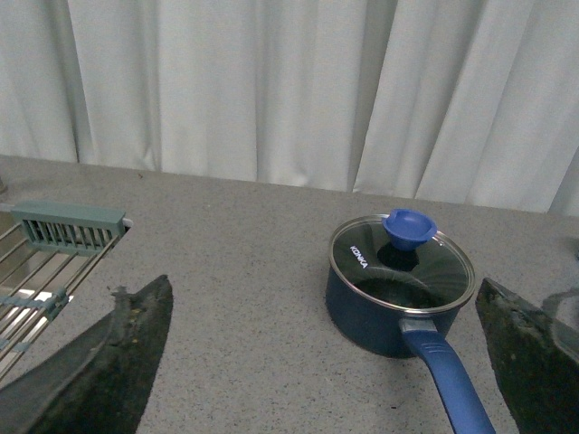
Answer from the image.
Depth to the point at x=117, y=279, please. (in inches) 19 inches
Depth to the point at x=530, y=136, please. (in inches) 25 inches
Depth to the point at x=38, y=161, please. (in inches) 30 inches
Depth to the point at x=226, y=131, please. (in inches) 27 inches
